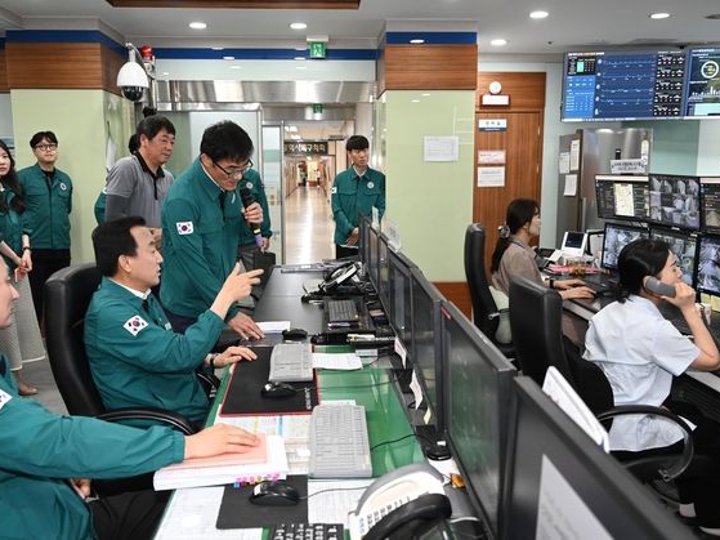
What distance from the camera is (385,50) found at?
5.63 metres

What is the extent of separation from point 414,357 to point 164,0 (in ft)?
13.4

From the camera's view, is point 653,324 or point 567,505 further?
point 653,324

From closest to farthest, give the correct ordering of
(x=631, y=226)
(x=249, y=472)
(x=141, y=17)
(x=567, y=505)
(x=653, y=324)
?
(x=567, y=505), (x=249, y=472), (x=653, y=324), (x=631, y=226), (x=141, y=17)

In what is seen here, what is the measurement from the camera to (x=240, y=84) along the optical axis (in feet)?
21.1

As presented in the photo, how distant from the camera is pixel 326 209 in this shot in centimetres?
1988

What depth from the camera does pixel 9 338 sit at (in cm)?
409

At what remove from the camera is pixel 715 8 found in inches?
206

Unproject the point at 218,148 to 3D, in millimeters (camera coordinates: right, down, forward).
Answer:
(-615, -525, 2717)

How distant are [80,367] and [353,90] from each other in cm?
509

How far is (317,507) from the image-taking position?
1406 millimetres

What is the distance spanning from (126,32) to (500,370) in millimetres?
6001

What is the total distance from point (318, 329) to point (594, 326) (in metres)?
1.21

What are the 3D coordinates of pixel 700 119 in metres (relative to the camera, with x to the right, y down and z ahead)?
(3.50, -1.55, 6.54)

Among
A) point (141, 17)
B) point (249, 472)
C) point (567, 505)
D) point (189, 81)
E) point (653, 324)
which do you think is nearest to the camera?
point (567, 505)

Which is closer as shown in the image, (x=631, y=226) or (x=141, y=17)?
(x=631, y=226)

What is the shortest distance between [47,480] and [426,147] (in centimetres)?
476

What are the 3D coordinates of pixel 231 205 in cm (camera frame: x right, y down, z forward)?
(-63, -31, 306)

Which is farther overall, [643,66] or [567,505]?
[643,66]

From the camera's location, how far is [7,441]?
1.27 metres

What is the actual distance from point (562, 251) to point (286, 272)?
2.13 meters

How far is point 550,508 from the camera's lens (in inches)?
32.8

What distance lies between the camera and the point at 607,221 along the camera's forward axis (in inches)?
188
